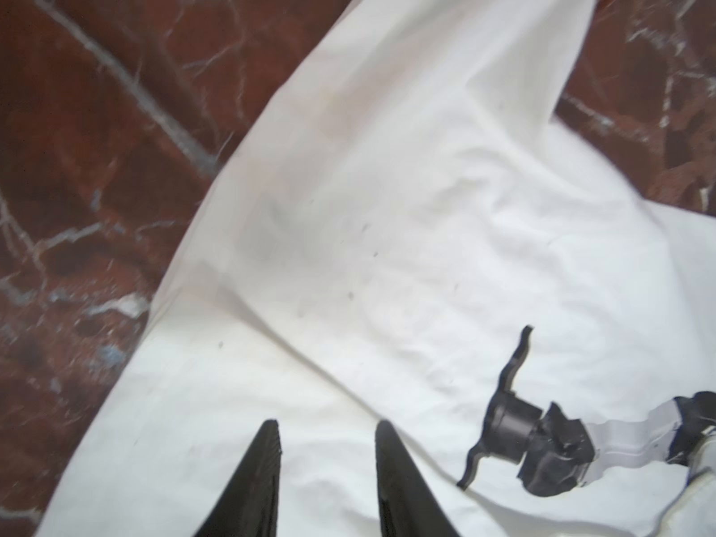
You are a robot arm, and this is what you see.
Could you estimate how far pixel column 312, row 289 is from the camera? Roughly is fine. 15 cm
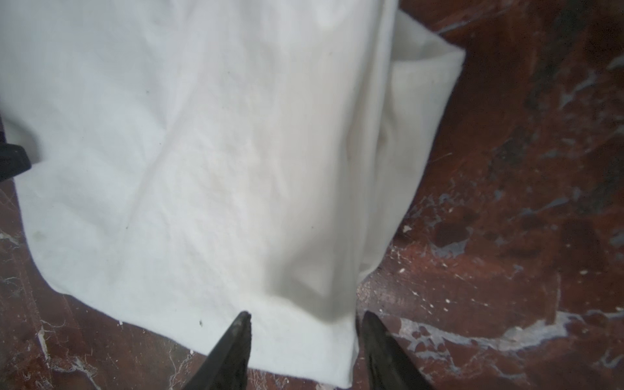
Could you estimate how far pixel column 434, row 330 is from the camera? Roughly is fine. 13 cm
